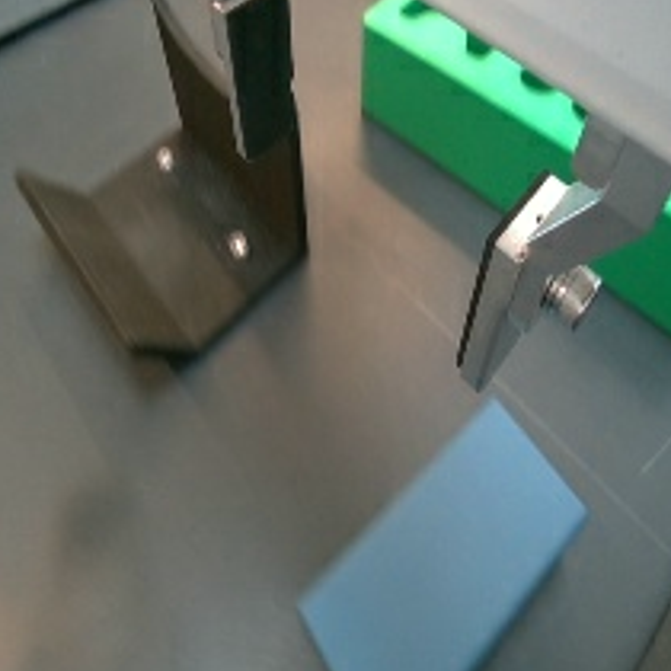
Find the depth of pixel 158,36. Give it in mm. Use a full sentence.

The estimated depth of pixel 158,36 from the camera is 387 mm.

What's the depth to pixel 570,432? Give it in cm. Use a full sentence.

Pixel 570,432 sits 23.3 cm from the camera.

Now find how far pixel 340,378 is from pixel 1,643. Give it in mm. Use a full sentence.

The distance of pixel 1,643 from pixel 340,378 is about 164 mm.

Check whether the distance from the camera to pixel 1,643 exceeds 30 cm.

No

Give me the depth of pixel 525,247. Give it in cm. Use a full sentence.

In camera coordinates, pixel 525,247 has a depth of 11.0 cm.

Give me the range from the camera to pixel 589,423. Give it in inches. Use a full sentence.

Pixel 589,423 appears at a camera distance of 9.2 in.

